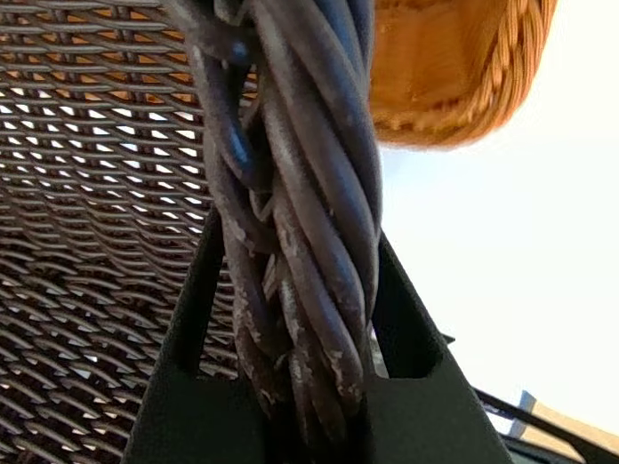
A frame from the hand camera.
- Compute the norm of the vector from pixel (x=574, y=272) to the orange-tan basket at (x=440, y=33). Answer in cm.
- 17.9 centimeters
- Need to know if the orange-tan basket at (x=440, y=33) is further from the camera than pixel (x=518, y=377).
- No
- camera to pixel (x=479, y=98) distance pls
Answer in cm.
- 20.1 centimeters
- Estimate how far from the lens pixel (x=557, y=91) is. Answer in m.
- 0.314 meters
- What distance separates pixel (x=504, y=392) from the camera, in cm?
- 40.6 centimeters
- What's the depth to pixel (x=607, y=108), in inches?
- 12.2 inches
